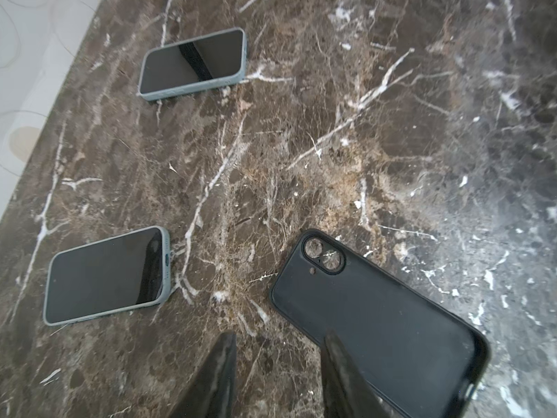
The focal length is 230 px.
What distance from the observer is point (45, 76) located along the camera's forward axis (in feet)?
1.303

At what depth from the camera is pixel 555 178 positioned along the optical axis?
0.179 metres

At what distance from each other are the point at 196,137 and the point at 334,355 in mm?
266

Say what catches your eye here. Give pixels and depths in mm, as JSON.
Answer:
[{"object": "black phone case", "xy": [381, 326], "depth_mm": 180}]

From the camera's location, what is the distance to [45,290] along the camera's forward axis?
276 millimetres

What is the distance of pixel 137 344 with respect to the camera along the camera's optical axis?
0.228 m

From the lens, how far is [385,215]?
0.665 ft

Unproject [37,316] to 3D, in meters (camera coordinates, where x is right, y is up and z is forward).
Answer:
(-0.276, -0.115, 0.269)

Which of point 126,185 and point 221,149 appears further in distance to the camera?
point 126,185

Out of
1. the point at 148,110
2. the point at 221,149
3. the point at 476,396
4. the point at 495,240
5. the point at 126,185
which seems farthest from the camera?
the point at 148,110

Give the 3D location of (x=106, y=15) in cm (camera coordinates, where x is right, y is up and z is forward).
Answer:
(-30.1, 31.6, 40.9)

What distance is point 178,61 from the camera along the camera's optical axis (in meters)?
0.311

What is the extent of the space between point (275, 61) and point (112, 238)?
0.267 meters

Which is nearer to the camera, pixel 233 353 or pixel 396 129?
pixel 233 353

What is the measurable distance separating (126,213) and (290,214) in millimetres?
198

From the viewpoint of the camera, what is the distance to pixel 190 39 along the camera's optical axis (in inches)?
12.44

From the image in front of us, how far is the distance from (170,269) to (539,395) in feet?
0.977

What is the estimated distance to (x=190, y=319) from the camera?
0.221 metres
